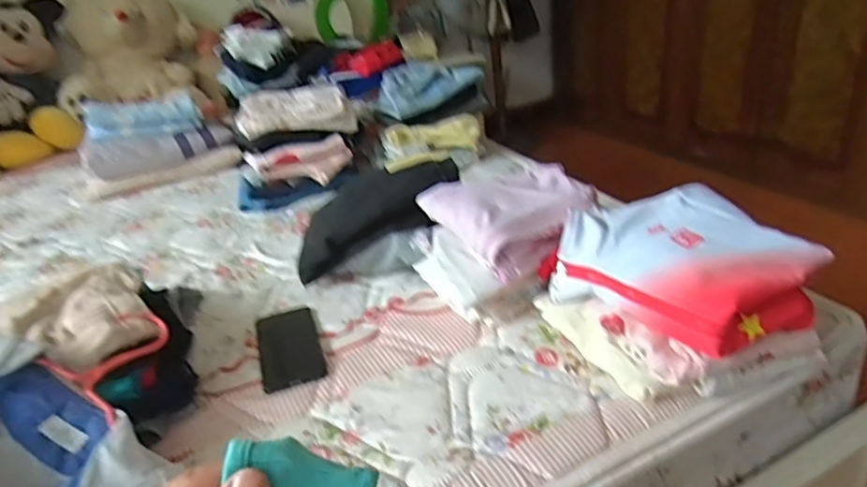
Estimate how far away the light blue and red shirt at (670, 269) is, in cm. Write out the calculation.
Opposite edges: (565, 222), (812, 310)
True span ≈ 31.2 cm
Span in the image = √((812 - 565)² + (310 - 222)²) = 262 px
Focal length ≈ 580 px
Depth = focal length × true span / span in the image = 580 × 31.2 / 262 = 69.1 cm
